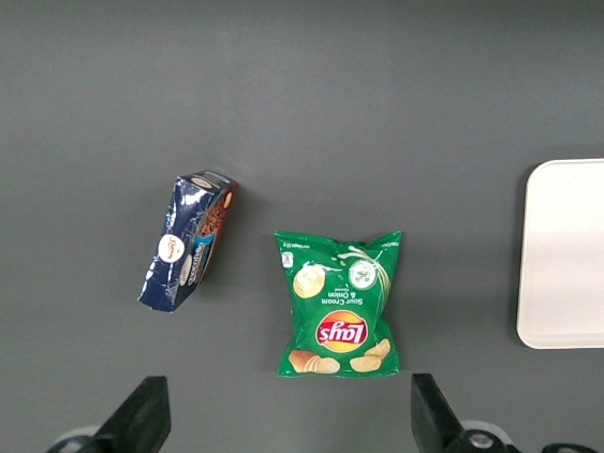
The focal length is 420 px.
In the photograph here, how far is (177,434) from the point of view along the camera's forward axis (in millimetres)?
629

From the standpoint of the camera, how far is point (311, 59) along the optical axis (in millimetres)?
522

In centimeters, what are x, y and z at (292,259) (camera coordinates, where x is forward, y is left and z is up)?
(52.2, 1.2, -4.1)

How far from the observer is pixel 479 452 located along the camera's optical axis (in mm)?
90

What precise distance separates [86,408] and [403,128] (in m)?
0.607

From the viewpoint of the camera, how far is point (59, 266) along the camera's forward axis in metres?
0.579

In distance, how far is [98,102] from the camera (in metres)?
0.540

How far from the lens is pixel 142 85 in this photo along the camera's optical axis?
0.535 m

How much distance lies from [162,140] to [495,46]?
0.432 meters

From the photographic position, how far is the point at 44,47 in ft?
1.744

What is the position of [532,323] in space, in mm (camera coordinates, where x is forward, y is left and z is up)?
(563, -323, -136)

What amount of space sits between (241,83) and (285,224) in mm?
188

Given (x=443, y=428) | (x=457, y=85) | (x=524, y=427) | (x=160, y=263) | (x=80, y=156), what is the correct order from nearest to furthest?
(x=443, y=428) → (x=160, y=263) → (x=457, y=85) → (x=80, y=156) → (x=524, y=427)

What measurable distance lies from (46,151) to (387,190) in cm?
44.6

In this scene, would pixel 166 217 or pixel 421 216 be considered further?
pixel 421 216

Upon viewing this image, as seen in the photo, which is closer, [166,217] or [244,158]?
[166,217]

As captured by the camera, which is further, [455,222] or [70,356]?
[70,356]

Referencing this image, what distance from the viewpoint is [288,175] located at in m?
0.548

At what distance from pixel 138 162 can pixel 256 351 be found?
304mm

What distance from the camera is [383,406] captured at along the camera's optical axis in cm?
60.3

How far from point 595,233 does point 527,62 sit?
0.242 m

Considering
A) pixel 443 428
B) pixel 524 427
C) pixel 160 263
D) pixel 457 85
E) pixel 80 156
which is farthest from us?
pixel 524 427

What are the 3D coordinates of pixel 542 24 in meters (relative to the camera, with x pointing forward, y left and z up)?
(0.502, -0.293, 0.246)
